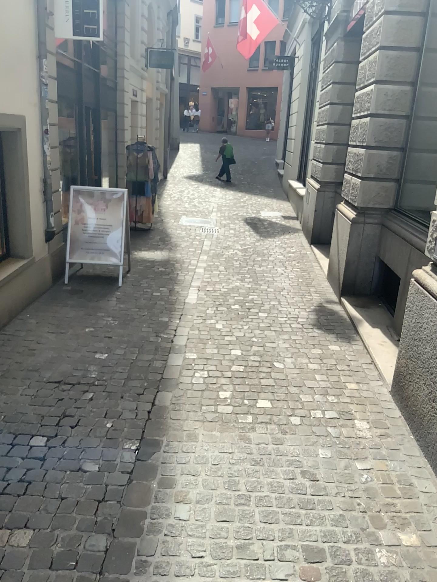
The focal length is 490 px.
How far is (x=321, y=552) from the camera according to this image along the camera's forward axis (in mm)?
2041

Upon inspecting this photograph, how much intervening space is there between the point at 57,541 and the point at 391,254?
391 cm

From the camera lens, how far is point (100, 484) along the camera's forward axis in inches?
94.1

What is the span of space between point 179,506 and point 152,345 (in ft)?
6.25

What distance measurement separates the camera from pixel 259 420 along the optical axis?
3027 millimetres

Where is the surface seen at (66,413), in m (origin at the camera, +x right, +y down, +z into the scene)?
(-0.93, 0.80, 2.99)

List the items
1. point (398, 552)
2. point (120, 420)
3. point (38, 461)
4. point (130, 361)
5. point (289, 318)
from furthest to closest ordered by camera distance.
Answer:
point (289, 318) > point (130, 361) > point (120, 420) > point (38, 461) > point (398, 552)

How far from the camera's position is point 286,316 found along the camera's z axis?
16.3 feet

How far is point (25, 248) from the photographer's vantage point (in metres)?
4.68

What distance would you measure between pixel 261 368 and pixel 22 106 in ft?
10.7

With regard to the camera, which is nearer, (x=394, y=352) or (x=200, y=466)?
(x=200, y=466)

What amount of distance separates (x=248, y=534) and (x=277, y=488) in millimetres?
340

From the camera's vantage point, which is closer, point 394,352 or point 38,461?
point 38,461

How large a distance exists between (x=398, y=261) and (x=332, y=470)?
2655mm

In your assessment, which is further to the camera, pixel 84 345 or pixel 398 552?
pixel 84 345

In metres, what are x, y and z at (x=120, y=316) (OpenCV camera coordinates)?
(-0.93, 0.30, 4.64)

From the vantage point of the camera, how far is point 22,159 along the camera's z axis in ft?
14.9

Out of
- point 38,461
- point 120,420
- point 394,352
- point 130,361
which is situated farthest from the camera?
point 394,352

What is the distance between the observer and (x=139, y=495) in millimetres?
2328

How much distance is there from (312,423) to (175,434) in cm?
85

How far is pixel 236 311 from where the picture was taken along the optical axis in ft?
16.2

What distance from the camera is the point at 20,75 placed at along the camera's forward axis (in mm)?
4441

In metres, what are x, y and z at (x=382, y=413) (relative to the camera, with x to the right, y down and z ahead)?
(1.07, 0.84, 3.16)
